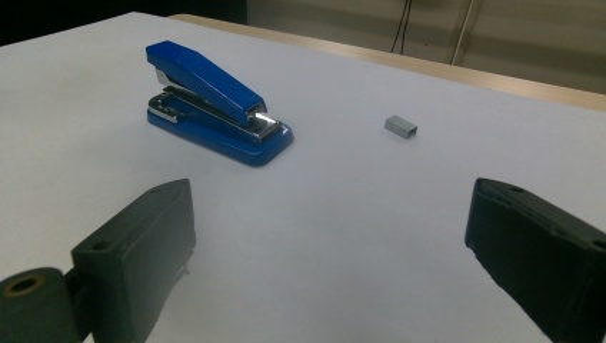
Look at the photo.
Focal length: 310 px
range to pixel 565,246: 64 millimeters
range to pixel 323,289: 155 millimeters
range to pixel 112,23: 503 millimeters
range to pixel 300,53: 396 millimeters
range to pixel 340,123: 270 millimeters
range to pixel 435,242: 175 millimeters
